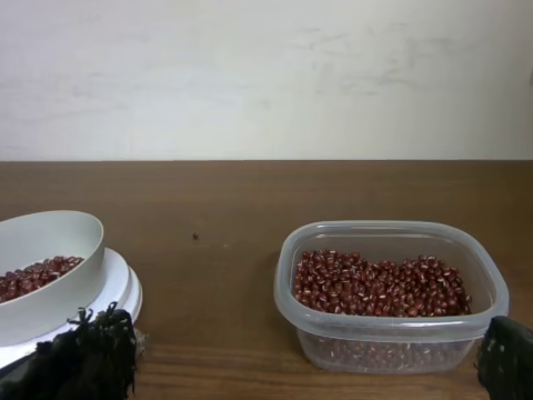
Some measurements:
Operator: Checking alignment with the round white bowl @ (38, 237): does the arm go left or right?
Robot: left
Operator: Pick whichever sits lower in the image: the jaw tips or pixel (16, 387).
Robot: pixel (16, 387)
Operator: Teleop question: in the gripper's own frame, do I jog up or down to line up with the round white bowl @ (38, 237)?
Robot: down
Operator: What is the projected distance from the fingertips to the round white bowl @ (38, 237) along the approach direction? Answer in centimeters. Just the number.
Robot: 20.1
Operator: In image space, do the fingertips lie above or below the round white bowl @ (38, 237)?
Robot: below
